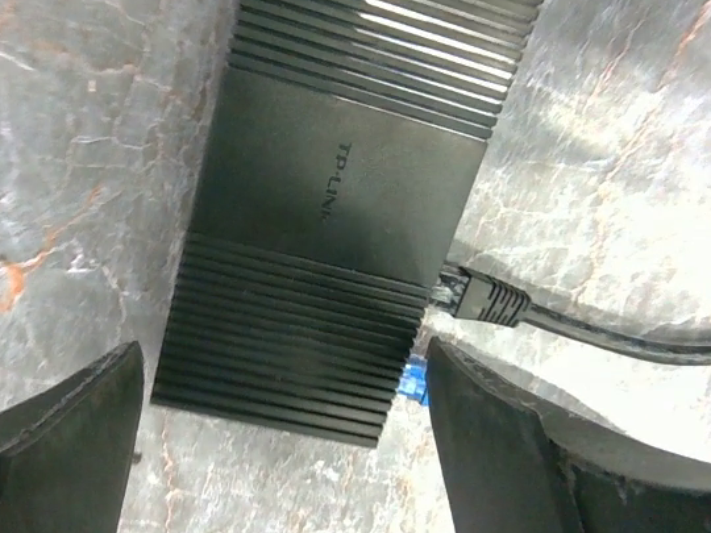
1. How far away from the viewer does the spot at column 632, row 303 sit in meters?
roughly 0.193 m
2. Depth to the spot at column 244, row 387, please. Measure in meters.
roughly 0.149 m
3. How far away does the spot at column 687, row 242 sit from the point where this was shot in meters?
roughly 0.190 m
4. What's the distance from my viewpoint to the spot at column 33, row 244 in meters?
roughly 0.155 m
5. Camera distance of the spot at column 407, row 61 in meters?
roughly 0.132 m
